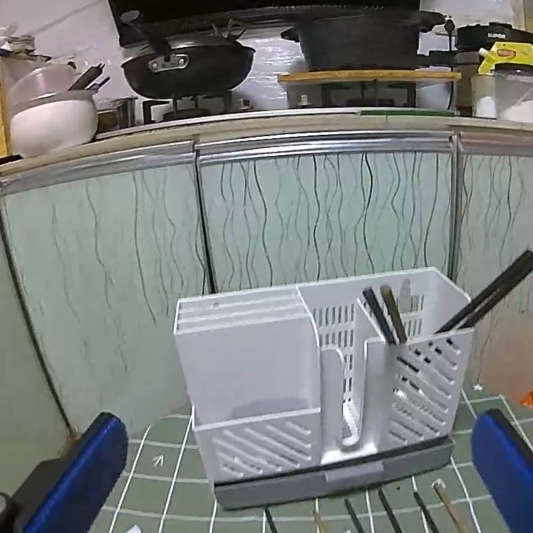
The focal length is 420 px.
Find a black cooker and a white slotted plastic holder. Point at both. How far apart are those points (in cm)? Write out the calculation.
Black cooker: pixel (497, 36), depth ≈ 79.8 cm
White slotted plastic holder: pixel (324, 389), depth ≈ 32.7 cm
Gap in the image plane ≈ 87.2 cm
Depth gap = 79.8 - 32.7 = 47.1 cm
Distance = √(gap in the image plane² + depth gap²) = √(87.2² + 47.1²) = 99.1 cm
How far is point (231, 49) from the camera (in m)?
0.80
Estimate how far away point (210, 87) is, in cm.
85.9
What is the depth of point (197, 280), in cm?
76.6
